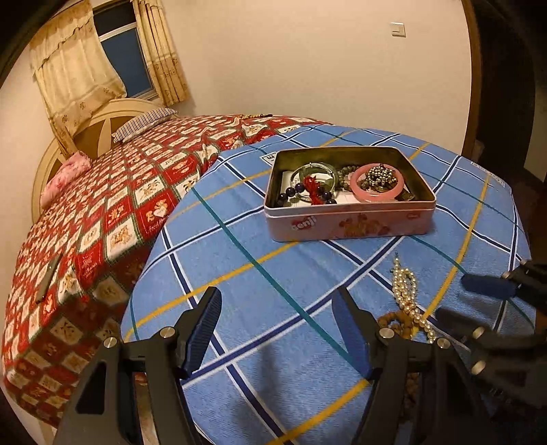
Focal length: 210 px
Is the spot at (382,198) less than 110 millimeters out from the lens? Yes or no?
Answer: no
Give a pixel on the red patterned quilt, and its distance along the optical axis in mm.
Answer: (113,212), 392 millimeters
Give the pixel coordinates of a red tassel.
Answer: (313,190)
